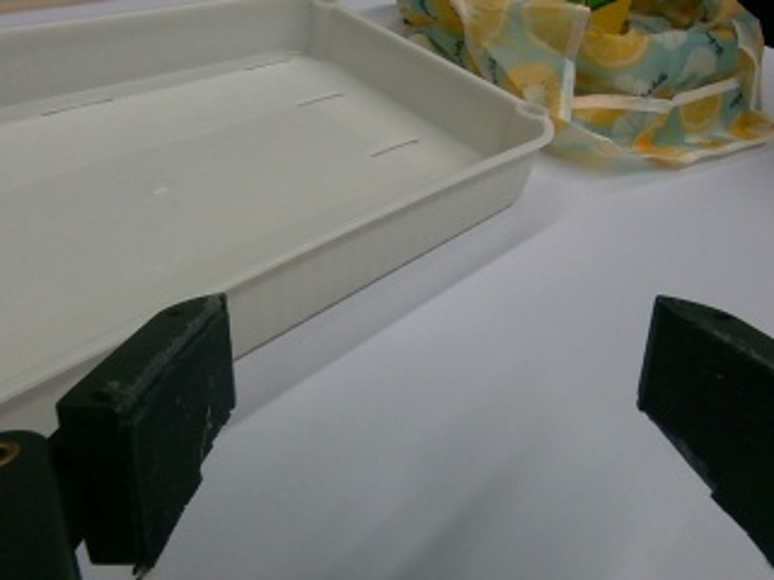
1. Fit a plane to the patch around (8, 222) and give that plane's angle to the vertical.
Approx. 89°
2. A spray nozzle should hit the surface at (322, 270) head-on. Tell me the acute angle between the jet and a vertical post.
Approx. 87°
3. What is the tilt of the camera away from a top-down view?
Approx. 45°
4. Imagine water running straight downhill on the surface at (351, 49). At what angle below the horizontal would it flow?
Approx. 78°
